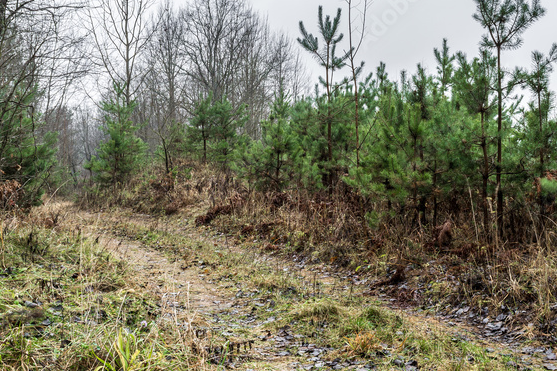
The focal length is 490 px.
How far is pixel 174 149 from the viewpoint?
18.0 meters

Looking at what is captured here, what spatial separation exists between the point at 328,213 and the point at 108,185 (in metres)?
8.98

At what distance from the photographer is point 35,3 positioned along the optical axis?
10.6 m

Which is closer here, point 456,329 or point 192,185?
point 456,329

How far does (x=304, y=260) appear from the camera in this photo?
850cm

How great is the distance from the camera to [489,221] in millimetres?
6593

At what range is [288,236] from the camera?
9.41 metres

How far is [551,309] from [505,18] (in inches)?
145

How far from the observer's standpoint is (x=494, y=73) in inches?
241

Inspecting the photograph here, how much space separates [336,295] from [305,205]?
3.68m

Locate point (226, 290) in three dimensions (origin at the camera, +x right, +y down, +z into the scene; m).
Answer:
(-0.67, 1.42, 6.94)

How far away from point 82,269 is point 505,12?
20.2 ft

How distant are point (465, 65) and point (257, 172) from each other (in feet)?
20.0

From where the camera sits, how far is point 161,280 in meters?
6.81

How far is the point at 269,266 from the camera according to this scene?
27.2ft

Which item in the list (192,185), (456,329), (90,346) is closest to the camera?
(90,346)

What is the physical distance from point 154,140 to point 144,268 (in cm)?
2356

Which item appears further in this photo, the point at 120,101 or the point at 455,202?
the point at 120,101

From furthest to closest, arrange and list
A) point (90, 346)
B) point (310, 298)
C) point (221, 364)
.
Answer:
point (310, 298) > point (221, 364) > point (90, 346)

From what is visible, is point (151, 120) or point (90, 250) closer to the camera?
point (90, 250)

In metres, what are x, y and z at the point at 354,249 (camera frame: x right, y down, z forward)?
(1.29, 1.05, 8.08)

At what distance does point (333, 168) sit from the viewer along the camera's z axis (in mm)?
10643

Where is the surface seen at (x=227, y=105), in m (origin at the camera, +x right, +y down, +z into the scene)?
(-1.57, -2.59, 15.74)
